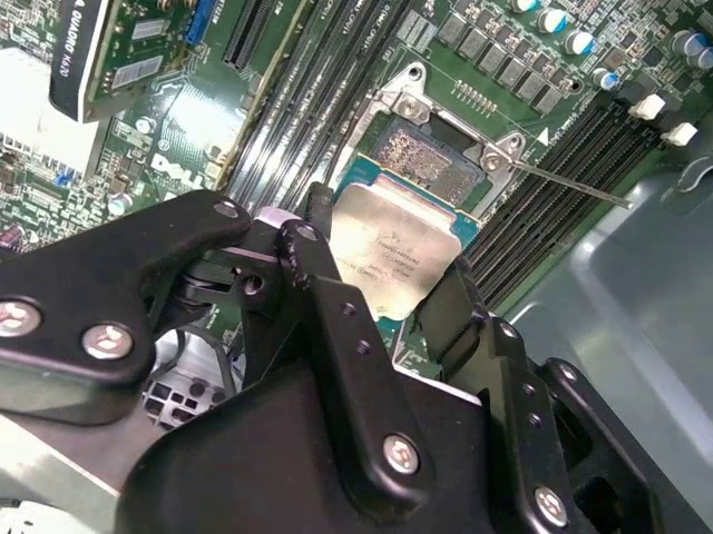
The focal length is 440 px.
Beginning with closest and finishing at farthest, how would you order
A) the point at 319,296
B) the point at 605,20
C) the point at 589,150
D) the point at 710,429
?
1. the point at 319,296
2. the point at 710,429
3. the point at 605,20
4. the point at 589,150

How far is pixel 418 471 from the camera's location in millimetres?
61

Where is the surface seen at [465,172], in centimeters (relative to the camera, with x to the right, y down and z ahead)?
(5.2, -4.4, 20.9)

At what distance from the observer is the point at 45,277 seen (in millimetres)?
63

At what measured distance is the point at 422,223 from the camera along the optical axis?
136mm

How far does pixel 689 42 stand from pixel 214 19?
0.625ft

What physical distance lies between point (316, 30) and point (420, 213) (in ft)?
0.325

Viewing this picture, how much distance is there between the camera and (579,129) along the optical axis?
0.643ft

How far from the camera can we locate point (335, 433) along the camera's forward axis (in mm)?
66

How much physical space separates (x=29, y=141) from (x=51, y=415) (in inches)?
7.82

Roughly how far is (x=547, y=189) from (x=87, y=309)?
20.4cm

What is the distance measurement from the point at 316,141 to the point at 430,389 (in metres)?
0.146

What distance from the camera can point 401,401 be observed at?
71 mm

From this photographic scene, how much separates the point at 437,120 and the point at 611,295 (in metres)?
0.113

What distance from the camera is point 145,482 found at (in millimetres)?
51

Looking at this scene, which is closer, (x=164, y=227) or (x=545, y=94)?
(x=164, y=227)

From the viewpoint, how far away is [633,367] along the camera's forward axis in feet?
0.565

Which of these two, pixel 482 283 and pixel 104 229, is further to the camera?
pixel 482 283

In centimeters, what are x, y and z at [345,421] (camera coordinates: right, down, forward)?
(-0.1, 2.3, 6.4)

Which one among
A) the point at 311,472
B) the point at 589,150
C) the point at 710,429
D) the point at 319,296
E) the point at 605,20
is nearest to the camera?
the point at 311,472

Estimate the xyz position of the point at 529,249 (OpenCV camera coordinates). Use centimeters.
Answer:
(9.1, -0.8, 23.0)

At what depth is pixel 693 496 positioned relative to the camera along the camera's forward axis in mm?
133
